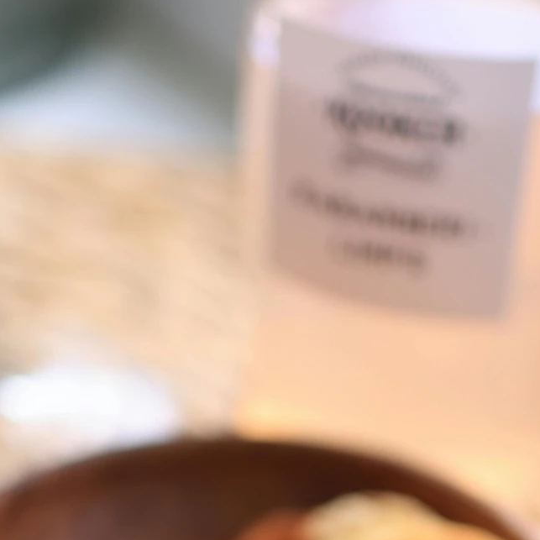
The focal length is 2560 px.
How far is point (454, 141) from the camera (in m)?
0.478
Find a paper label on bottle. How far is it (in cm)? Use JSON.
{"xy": [400, 170], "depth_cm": 48.4}
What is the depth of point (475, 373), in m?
0.509
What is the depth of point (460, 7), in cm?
50.9
